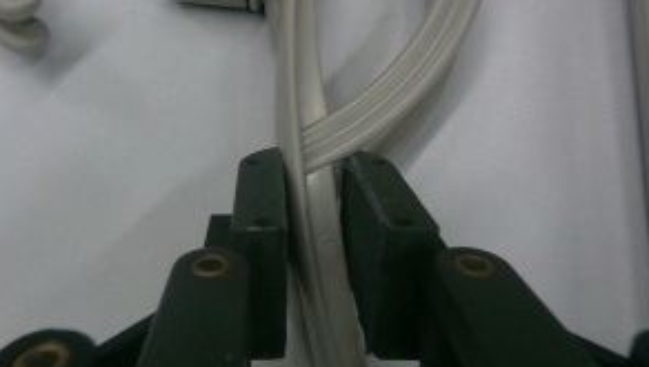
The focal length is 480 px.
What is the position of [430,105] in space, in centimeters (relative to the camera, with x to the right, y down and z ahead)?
(2.8, -2.1, 13.1)

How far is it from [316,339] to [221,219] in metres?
0.028

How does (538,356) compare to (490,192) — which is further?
(490,192)

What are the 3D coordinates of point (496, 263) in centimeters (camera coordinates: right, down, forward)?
(2.4, 1.1, 7.2)

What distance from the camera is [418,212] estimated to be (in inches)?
3.04

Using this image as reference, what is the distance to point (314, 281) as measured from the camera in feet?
0.294

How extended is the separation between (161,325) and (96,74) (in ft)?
0.314

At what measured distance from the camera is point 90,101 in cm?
12.6

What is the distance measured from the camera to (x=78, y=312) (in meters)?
0.112

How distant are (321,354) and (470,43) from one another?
0.319 feet

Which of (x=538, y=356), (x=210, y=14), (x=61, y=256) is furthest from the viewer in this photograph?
(x=210, y=14)

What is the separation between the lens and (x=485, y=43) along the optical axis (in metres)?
0.141

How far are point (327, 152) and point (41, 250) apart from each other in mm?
77

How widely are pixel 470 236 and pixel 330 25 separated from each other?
0.069 meters

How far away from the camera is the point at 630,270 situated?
12.7 centimetres

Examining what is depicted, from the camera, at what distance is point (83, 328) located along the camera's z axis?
4.37 inches

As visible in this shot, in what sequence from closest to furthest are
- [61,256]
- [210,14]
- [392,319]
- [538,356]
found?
[538,356] < [392,319] < [61,256] < [210,14]

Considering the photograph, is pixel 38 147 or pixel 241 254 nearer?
pixel 241 254

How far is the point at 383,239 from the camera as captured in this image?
2.91 inches

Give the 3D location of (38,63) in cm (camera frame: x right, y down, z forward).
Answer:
(-8.1, -3.4, 12.8)

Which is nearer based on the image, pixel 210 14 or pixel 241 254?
pixel 241 254

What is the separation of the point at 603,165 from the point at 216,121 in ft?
0.336

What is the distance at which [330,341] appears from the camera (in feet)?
0.286
